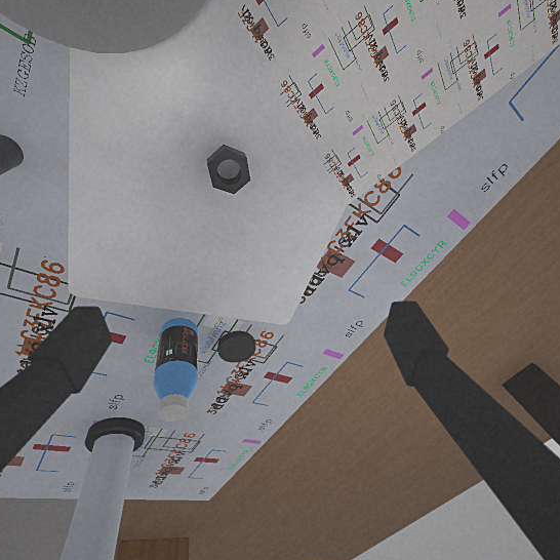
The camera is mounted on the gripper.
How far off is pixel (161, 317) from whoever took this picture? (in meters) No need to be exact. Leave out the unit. 0.40
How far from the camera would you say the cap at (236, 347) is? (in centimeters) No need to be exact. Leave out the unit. 45
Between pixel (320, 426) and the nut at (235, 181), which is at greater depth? pixel (320, 426)
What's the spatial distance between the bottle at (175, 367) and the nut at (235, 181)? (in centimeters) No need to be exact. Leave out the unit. 22
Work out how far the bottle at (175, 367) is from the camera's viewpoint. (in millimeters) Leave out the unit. 340
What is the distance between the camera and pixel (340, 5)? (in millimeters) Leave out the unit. 257
